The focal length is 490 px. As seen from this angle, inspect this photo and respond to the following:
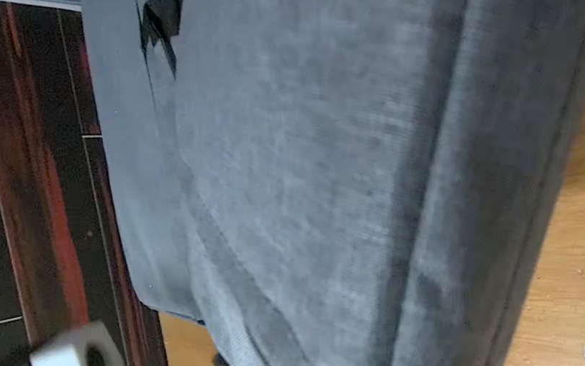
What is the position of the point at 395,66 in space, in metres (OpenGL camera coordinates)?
(0.015, 0.015, -0.068)

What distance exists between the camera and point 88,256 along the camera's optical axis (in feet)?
2.658

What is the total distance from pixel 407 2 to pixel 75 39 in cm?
85.9

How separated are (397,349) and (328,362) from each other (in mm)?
15

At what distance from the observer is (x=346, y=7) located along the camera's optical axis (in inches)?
3.10

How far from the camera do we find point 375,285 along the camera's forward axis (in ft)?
0.252

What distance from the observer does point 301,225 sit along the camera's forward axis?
0.093m

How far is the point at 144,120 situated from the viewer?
554 millimetres

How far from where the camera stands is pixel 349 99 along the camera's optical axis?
78mm

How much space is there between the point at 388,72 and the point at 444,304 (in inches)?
1.32

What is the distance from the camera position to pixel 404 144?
6.8cm

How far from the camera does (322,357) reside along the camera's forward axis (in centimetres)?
8.8

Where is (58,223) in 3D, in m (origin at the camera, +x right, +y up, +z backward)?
(-0.337, -0.064, -0.799)

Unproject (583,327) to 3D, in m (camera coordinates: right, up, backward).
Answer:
(0.127, -0.058, -0.187)

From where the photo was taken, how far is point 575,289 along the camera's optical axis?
0.623 feet
